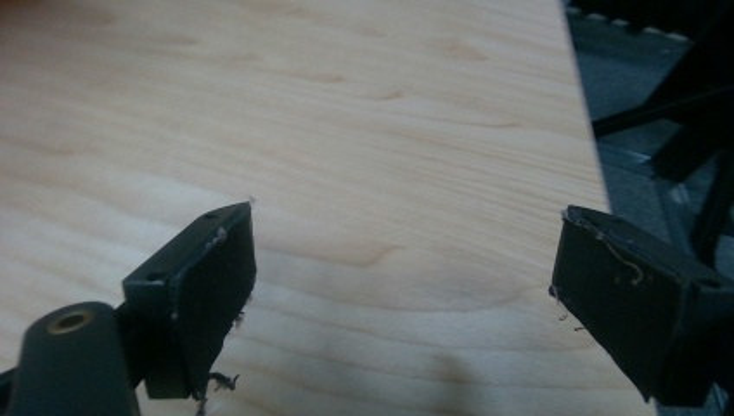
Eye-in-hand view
**How far off is pixel column 449, row 276 from whoever took this picture? Round it.**
roughly 14 cm

**How far off is pixel column 670, row 371 from whoever took this picture? Round it.**
roughly 7 cm

**How far off is pixel column 111, row 255 from whoever took this picture? Round it.**
roughly 13 cm

**How far off is pixel column 322, row 110 from whoever took this picture? Round it.**
roughly 19 cm

**How far off is pixel column 508, row 200 from whoever took this picture? Round it.**
roughly 17 cm

**How far off is pixel column 400, row 267 from whoever took this picture? Round it.**
roughly 14 cm

